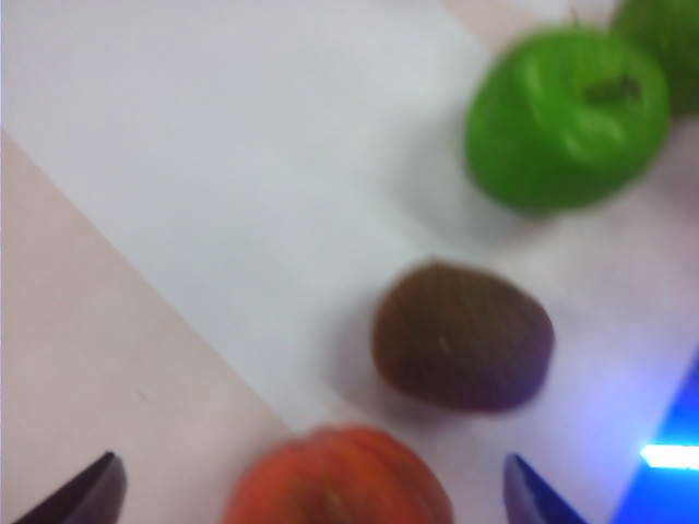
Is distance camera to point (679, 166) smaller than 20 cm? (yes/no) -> no
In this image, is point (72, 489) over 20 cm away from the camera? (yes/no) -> no
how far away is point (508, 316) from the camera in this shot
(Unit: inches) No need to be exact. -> 7 in
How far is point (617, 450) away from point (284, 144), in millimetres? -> 210 mm
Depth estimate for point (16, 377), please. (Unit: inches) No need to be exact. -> 8 in
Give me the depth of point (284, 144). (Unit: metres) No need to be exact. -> 0.24 m
